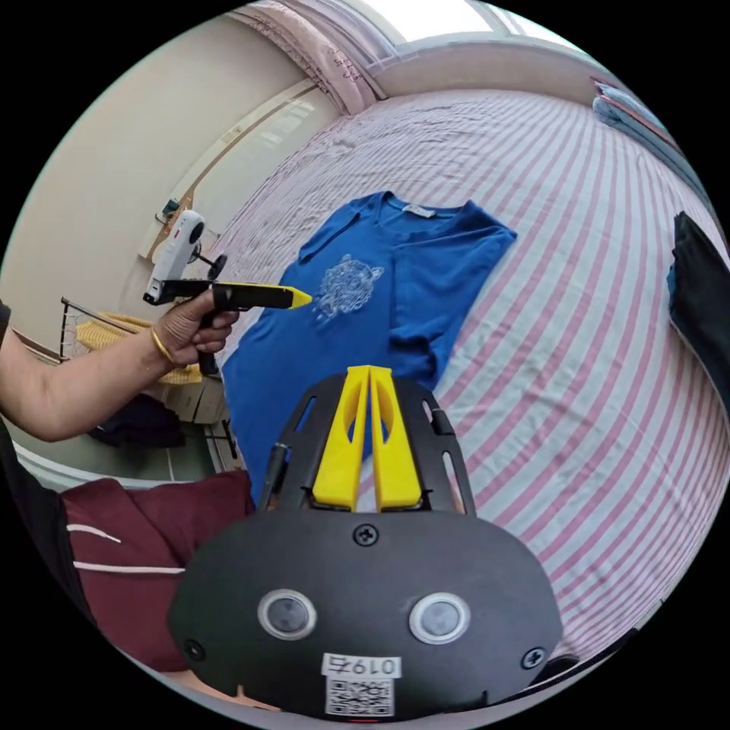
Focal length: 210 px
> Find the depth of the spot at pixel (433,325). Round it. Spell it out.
twenty-nine centimetres
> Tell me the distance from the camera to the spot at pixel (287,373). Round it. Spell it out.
forty-four centimetres
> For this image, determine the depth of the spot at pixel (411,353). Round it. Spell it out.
thirty centimetres
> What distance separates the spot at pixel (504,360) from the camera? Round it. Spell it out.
twenty-four centimetres
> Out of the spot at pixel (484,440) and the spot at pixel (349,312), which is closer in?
the spot at pixel (484,440)
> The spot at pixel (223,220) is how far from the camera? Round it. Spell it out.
one hundred twenty-one centimetres
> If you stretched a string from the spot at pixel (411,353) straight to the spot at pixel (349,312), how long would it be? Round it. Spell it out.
fifteen centimetres
